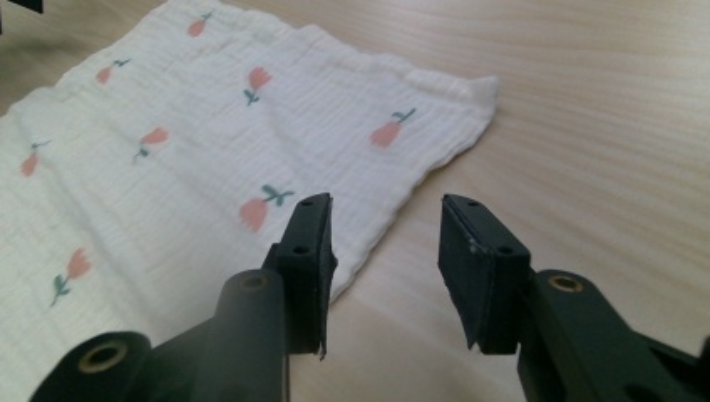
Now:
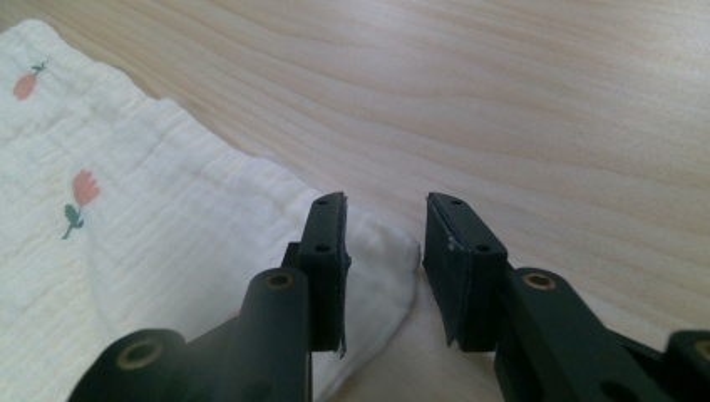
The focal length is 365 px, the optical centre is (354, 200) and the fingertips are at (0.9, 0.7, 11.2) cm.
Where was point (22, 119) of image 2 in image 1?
[200, 46]
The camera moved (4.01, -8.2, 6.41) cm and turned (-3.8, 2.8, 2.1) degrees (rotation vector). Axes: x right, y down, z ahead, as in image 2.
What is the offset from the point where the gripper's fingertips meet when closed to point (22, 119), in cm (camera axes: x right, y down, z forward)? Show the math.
Match in image 1: (200, 46)
Lens distortion: small
Corrected for the turn = (200, 46) rotated by (3.8, -2.8, -2.1) degrees = (167, 19)
Shift in x = 167 - 22 = 145 px
Pixels from centre = 167 - 354 = -187 px
Depth = (focal length * move right - pixels from centre * move ahead) / shift = (365 * 4.01 - (-187) * 6.41) / 145 = (1463.65 - (-1198.67)) / 145 = 2662.32 / 145 = 18.4 cm
Right of the camera ~ -16.9 cm
Down from the camera ~ -4.1 cm
Offset = (right, down, depth) - fingertips = (-16.9, -4.1, 18.4) - (0.9, 0.7, 11.2) = (-17.8, -4.8, 7.2) cm
Between the fingers? no
